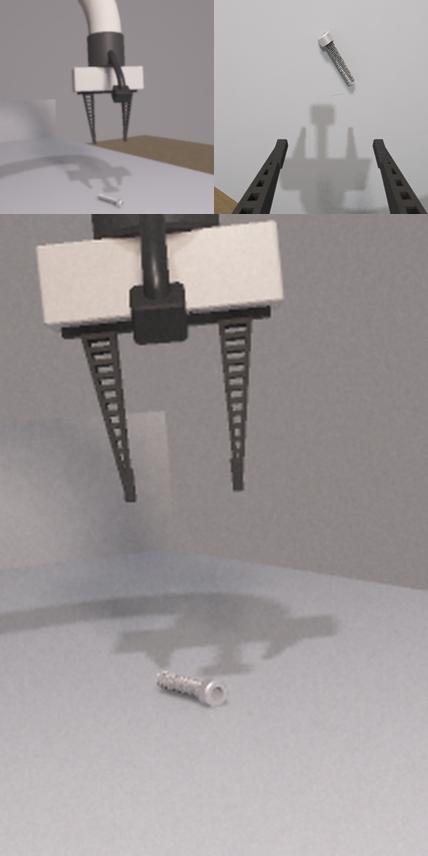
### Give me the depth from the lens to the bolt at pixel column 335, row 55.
0.195m

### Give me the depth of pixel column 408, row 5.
0.176m

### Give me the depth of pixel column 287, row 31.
0.199m

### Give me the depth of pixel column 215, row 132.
0.284m

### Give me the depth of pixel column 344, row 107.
0.242m

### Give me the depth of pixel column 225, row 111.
0.261m

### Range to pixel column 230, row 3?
0.191m

